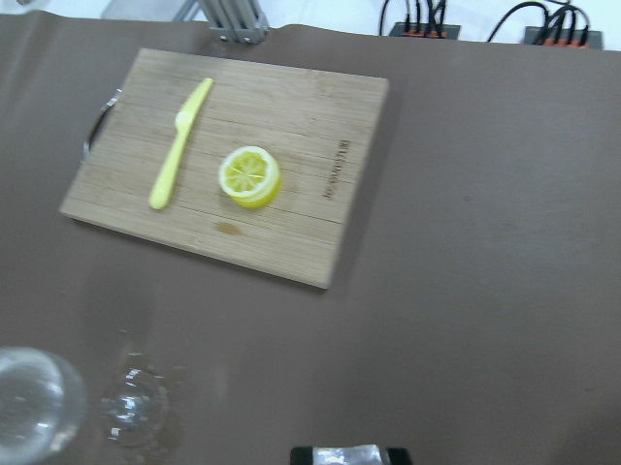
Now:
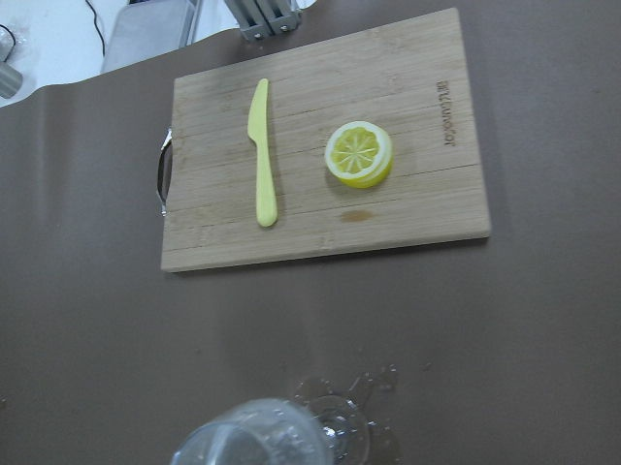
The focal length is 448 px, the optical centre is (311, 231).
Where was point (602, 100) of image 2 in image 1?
[466, 207]
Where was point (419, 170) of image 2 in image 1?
[294, 209]
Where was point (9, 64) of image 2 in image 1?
out of view
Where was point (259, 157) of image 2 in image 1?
[175, 146]
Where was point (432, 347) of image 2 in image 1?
[240, 362]
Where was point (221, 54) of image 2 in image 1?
[190, 41]
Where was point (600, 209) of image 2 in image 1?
[419, 299]
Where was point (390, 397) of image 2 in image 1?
[190, 391]
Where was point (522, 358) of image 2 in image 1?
[303, 399]
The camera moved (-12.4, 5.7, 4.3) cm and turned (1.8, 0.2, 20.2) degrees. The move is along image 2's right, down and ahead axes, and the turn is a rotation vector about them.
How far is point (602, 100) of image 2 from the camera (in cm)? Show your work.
Match in image 1: (466, 207)
Lens distortion: small
Without the rotation = (466, 207) rotated by (-1.8, -0.2, -20.2) degrees = (449, 169)
Disparity in x = 449 − 602 = -153 px
Pixels from centre = 449 − 311 = 138 px
Depth = (focal length × move right − pixels from centre × move ahead) ÷ disparity = (448 × (-12.4) − 138 × 4.3) ÷ (-153) = (-5555.2 − 593.4) ÷ (-153) = -6148.6 ÷ (-153) = 40.2 cm
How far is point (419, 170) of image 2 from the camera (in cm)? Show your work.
Match in image 1: (294, 209)
Lens distortion: small
Without the rotation = (294, 209) rotated by (-1.8, -0.2, -20.2) degrees = (288, 230)
Disparity in x = 288 − 419 = -131 px
Pixels from centre = 288 − 311 = -23 px
Depth = (focal length × move right − pixels from centre × move ahead) ÷ disparity = (448 × (-12.4) − (-23) × 4.3) ÷ (-131) = (-5555.2 − (-98.9)) ÷ (-131) = -5456.3 ÷ (-131) = 41.7 cm
